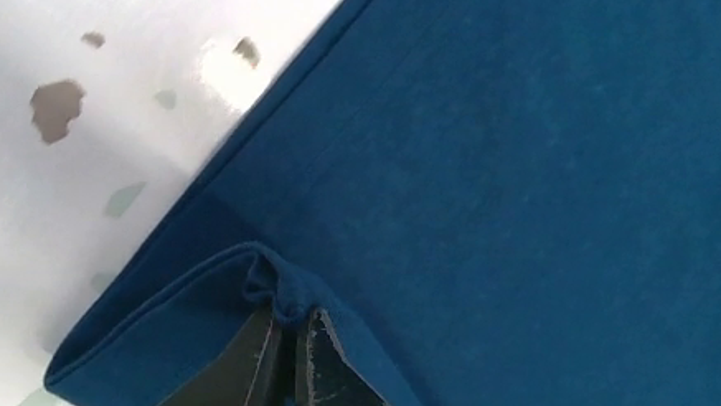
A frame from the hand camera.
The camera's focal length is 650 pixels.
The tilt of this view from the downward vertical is 26°.
